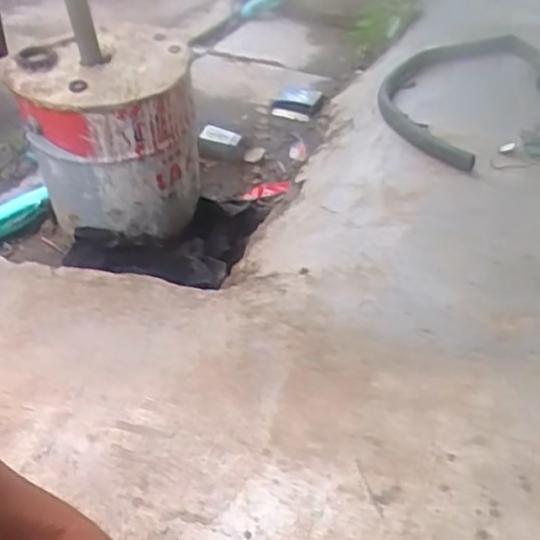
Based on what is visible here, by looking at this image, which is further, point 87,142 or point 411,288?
point 87,142

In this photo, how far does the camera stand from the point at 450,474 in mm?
600

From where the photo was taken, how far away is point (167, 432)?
2.219 feet

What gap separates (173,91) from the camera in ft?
3.450

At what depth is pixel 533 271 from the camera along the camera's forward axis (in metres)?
0.876

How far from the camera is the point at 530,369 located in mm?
713

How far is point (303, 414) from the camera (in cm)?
66.9

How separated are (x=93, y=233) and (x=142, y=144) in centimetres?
18.9

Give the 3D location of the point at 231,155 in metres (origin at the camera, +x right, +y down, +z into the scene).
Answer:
(-0.097, -0.287, 1.638)

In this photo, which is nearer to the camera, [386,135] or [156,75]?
[156,75]

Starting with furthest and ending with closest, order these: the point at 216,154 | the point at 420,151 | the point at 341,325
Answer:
1. the point at 216,154
2. the point at 420,151
3. the point at 341,325

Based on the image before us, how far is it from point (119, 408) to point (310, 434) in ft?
0.715

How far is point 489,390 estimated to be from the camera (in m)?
0.687

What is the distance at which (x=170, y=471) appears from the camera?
0.634 m

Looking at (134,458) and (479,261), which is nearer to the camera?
(134,458)

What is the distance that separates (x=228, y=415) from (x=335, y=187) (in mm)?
562

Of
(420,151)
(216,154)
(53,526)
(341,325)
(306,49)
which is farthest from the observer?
(306,49)

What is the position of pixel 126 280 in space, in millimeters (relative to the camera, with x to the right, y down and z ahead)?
(-212, 15, 966)

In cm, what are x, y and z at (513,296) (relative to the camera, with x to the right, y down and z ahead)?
(31.0, 3.3, 82.6)

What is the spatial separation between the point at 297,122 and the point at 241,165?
0.348 meters

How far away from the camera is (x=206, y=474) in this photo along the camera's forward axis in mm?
624

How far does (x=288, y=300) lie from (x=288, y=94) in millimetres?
1296

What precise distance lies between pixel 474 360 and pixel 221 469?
1.008 ft
